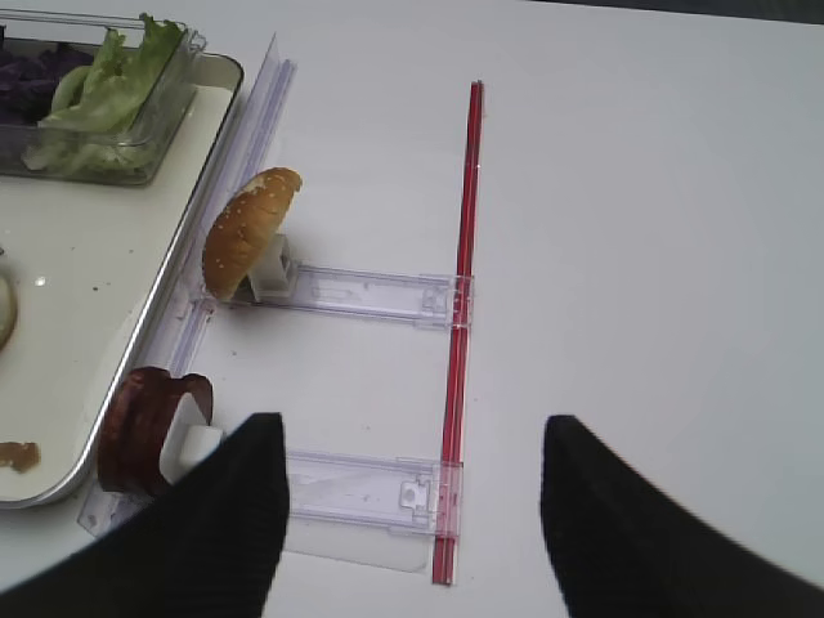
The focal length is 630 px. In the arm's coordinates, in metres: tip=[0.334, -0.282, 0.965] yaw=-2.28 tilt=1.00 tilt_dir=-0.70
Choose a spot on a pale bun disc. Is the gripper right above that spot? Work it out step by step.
Pale bun disc: pixel (241, 232)
Spot straight below the gripper: below the image
Gap right in the image ~ -0.095 m
Gap up in the image ~ 0.180 m
Image right, in the arm's axes = (cos(yaw), sin(yaw)) = (cos(-2.28), sin(-2.28)) = (-0.651, -0.759)
Image up, in the arm's axes = (-sin(yaw), cos(yaw)) = (0.759, -0.651)
Move = gap right * image right + gap up * image up = -0.095 * (-0.651, -0.759) + 0.180 * (0.759, -0.651) = (0.198, -0.045) m
Target = tip + move = (0.334, -0.282) + (0.198, -0.045) = (0.532, -0.327) m
Distance to move = sqrt(0.198**2 + (-0.045)**2) = 0.203 m
Lined up (within 0.02 m)? 0.203 >= 0.02, so no
